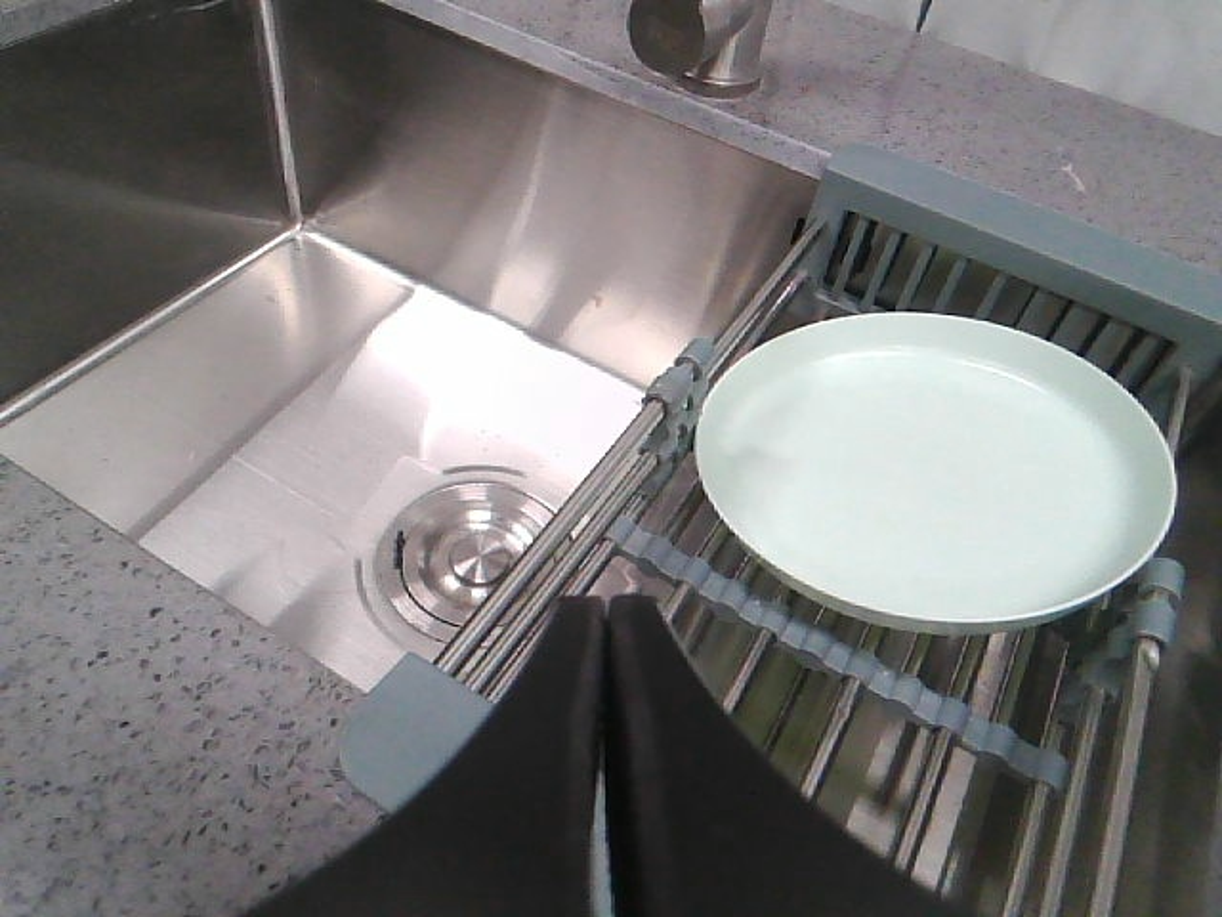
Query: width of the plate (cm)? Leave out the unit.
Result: 16.7
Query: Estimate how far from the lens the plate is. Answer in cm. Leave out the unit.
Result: 38.0
